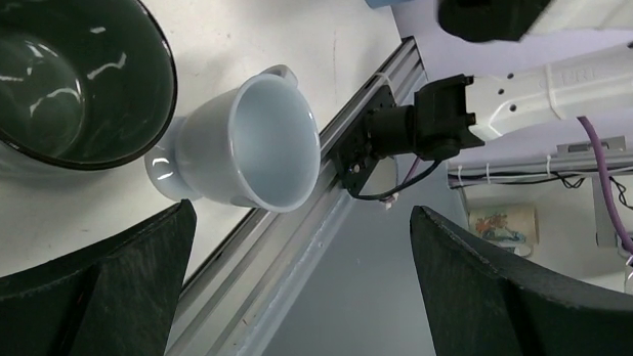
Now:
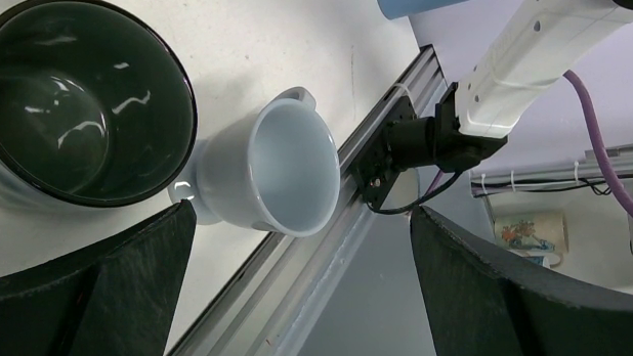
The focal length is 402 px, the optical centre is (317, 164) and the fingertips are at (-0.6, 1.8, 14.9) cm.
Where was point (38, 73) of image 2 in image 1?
[9, 35]
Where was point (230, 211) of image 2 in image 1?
[209, 187]
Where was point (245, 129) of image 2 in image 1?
[225, 103]
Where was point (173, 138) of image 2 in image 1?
[152, 104]
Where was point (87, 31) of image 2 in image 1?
out of view
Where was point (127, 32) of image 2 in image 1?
out of view
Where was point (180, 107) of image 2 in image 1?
[160, 74]
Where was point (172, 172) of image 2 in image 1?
[152, 138]
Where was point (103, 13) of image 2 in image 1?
out of view
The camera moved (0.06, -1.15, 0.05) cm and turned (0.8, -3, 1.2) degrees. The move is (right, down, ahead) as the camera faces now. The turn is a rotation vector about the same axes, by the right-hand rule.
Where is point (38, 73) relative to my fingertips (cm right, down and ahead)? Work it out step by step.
Same point in image 1: (9, 35)
Lens distortion: small
Corrected for the turn = (9, 35) rotated by (-0.8, 3, -1.2) degrees = (40, 52)
Disparity in y = 52 − 73 = -21 px
Pixels from centre = 52 − 164 = -112 px
Depth = (focal length × move down − pixels from centre × move ahead) ÷ disparity = (402 × (-1.15) − (-112) × 0.05) ÷ (-21) = (-462.3 − (-5.6)) ÷ (-21) = -456.7 ÷ (-21) = 21.7 cm
Right of the camera ≈ -15.3 cm
Down from the camera ≈ -5.0 cm
From the fingertips = (right, down, depth) − fingertips = (-15.3, -5.0, 21.7) − (-0.6, 1.8, 14.9) = (-14.7, -6.8, 6.8) cm
Between the fingers? no
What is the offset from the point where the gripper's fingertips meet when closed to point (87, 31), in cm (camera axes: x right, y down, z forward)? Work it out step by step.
Same point in image 1: out of view, so can't triangulate
Depth by eye ≈ 18.2 cm
Right of the camera = (x − centre x) × depth ÷ focal length = (87 − 317) × 18.2 ÷ 402 = -10.4 cm
Down from the camera = (y − centre y) × depth ÷ focal length = (31 − 164) × 18.2 ÷ 402 = -6.0 cm
From the fingertips = (right, down, depth) − fingertips = (-10.4, -6.0, 18.2) − (-0.6, 1.8, 14.9) = (-9.8, -7.8, 3.3) cm
Between the fingers? no
